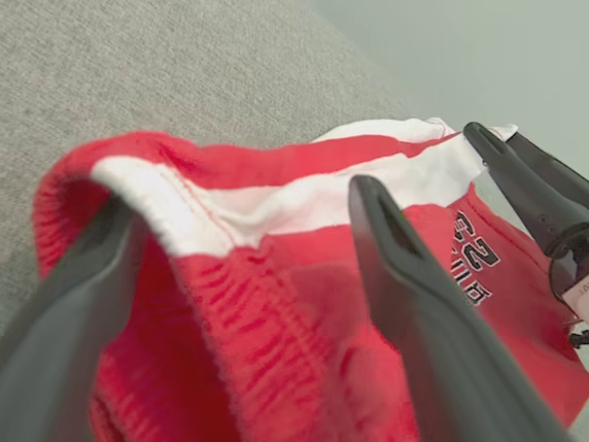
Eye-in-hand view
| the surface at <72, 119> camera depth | 0.150 m |
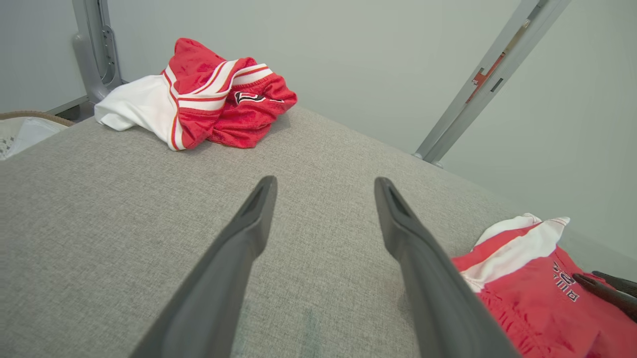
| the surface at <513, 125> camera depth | 0.604 m |
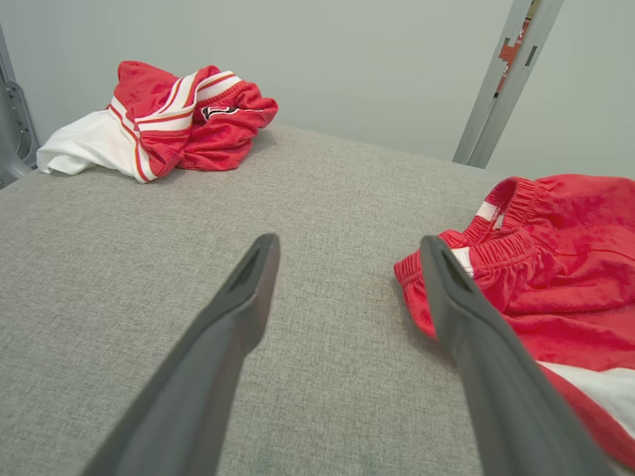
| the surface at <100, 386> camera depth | 0.179 m |
